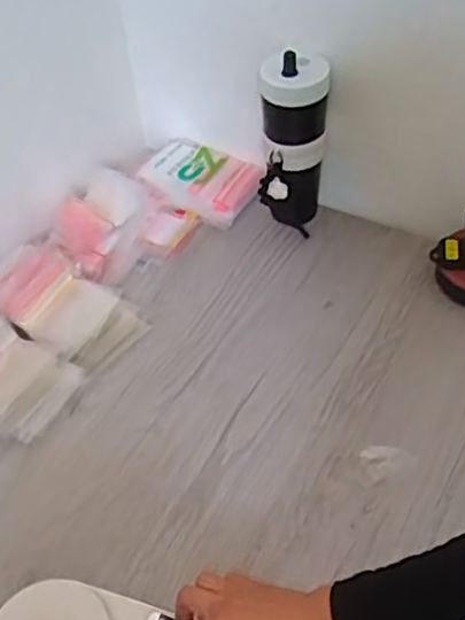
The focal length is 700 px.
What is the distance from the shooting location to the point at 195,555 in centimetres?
71.4

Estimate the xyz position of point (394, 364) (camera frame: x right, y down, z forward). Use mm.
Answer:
(197, 67, 854)

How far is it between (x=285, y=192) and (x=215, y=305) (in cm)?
18.8

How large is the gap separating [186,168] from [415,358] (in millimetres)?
455

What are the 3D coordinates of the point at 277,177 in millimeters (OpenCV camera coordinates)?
(61, -181, 963)

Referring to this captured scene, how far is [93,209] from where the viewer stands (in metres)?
0.981

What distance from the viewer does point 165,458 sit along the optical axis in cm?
79.9

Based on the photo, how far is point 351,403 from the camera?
823 millimetres

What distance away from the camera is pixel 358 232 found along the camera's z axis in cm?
105.7

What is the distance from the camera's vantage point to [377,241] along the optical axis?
1040mm

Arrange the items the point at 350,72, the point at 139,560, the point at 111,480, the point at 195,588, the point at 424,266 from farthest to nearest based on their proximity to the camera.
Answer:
the point at 424,266
the point at 350,72
the point at 111,480
the point at 139,560
the point at 195,588

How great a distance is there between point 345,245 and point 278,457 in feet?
1.212

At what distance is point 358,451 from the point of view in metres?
0.784

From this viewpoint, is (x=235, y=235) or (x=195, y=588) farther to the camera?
(x=235, y=235)

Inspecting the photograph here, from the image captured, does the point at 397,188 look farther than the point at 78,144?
No

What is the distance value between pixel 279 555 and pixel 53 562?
238 mm

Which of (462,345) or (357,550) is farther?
(462,345)

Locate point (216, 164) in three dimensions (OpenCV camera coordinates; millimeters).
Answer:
(-24, -221, 1080)

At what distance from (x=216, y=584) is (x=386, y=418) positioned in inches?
11.30

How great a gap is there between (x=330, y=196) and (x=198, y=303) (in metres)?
0.277

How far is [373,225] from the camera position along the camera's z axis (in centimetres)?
105.8

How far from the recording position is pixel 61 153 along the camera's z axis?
118.4cm

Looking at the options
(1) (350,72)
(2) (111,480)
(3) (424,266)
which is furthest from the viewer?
(3) (424,266)
